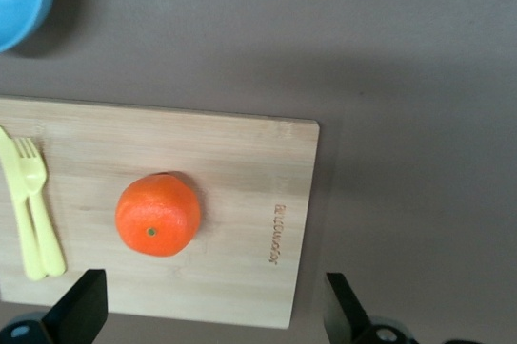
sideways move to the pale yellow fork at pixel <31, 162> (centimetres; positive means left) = 19.1
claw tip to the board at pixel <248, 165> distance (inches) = 7.7
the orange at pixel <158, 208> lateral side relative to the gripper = left
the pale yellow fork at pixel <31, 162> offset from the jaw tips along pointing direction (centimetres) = 19.4
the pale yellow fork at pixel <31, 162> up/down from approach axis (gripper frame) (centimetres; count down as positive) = -3.6
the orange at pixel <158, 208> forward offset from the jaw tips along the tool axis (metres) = 0.148
